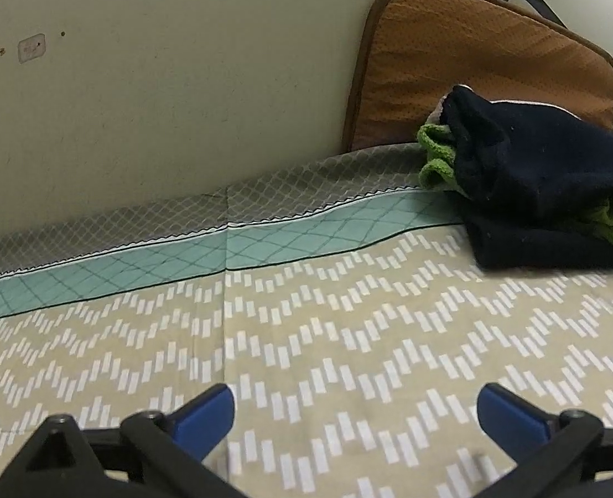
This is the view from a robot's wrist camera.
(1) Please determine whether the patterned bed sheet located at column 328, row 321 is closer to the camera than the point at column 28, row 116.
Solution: Yes
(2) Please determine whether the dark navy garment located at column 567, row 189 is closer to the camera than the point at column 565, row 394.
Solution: No
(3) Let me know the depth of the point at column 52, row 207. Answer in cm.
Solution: 41.7cm
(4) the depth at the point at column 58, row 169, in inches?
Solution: 15.8in
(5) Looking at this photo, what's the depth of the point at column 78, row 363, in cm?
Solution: 22.6cm
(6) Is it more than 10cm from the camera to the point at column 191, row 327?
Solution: Yes
